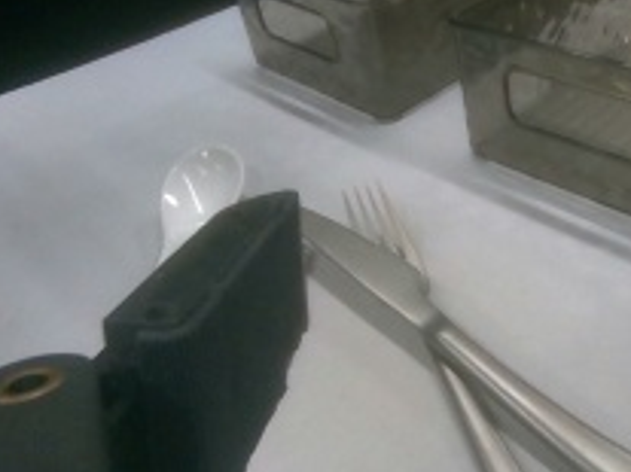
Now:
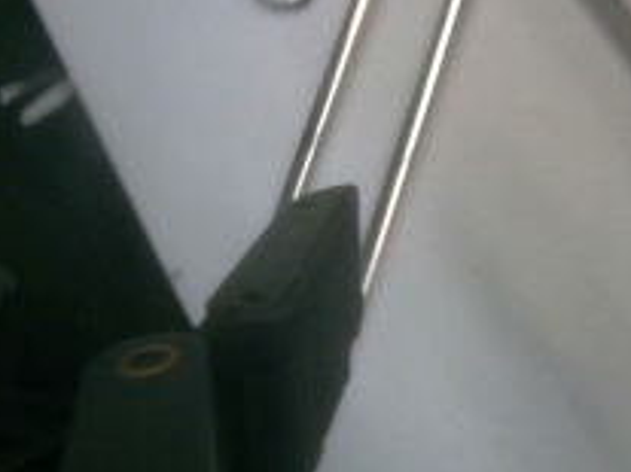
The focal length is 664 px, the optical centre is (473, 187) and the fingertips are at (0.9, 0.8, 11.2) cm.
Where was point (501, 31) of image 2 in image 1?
[315, 348]
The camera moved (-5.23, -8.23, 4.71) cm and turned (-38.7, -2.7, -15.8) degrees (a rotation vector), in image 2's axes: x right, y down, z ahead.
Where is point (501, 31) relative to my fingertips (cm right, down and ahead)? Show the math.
In image 1: (315, 348)
Lens distortion: small
With the camera's turn undone = (315, 348) rotated by (38.7, 2.7, 15.8) degrees = (362, -169)
Parallax in y = -169 - 31 = -200 px
Pixels from centre = -169 - 187 = -356 px
Depth = (focal length * move down - pixels from centre * move ahead) / parallax = (664 * (-8.23) - (-356) * 4.71) / (-200) = (-5464.72 - (-1676.76)) / (-200) = -3787.96 / (-200) = 18.9 cm
Right of the camera = (x - centre x) * depth / focal length = (501 - 473) * 18.9 / 664 = 0.8 cm
Down from the camera = (y - centre y) * depth / focal length = (31 - 187) * 18.9 / 664 = -4.4 cm
Offset = (right, down, depth) - fingertips = (0.8, -4.4, 18.9) - (0.9, 0.8, 11.2) = (-0.1, -5.2, 7.7) cm
If I closed now, would that point be between the fingertips? no
